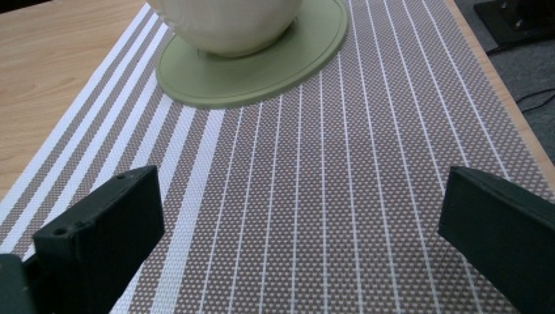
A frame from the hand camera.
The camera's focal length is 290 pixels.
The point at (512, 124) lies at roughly 0.13 m from the camera.
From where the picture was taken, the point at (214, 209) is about 0.14 m away.
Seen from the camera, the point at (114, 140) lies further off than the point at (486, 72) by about 0.04 m.
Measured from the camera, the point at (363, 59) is 0.19 m away.
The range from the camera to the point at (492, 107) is 0.14 m.
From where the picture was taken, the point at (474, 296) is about 0.10 m away.
